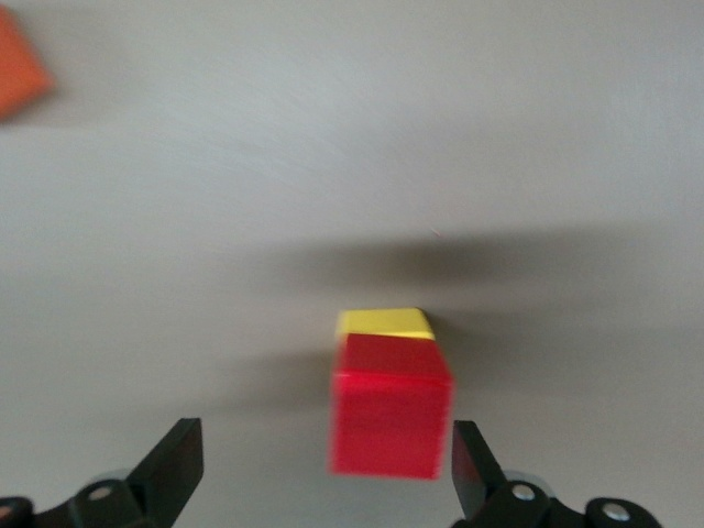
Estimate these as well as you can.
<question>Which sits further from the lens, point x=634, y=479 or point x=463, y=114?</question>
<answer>Point x=634, y=479</answer>
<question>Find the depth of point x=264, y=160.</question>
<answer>254 mm</answer>
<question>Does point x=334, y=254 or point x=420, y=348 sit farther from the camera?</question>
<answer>Point x=334, y=254</answer>
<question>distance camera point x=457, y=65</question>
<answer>243 mm</answer>
